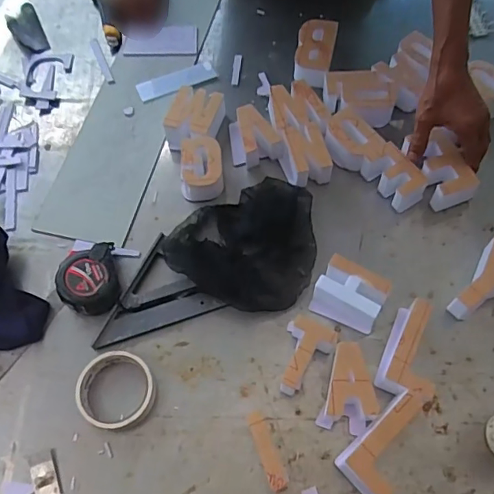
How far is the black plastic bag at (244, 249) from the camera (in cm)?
70.1
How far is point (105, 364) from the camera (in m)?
0.592
